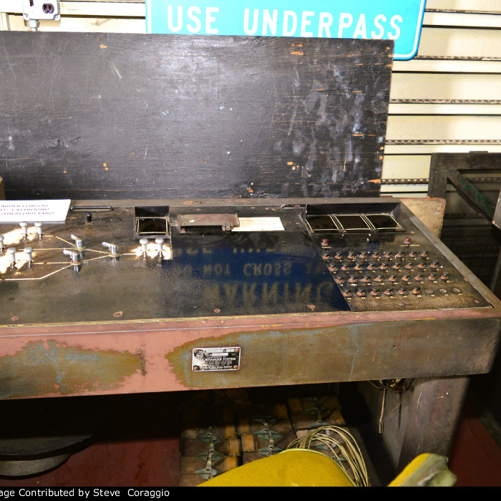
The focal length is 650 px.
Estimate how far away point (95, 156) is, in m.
1.59
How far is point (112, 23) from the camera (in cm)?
204.6
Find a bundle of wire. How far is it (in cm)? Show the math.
Location: (336, 450)
Edges: (309, 432), (369, 482)
Size in pixels = √((369 - 309)² + (482 - 432)²) = 78 px
Actual size ≈ 19.0 cm
Depth = focal length × actual size / size in pixels = 650 × 19.0 / 78 = 158.3 cm
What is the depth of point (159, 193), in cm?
164.4
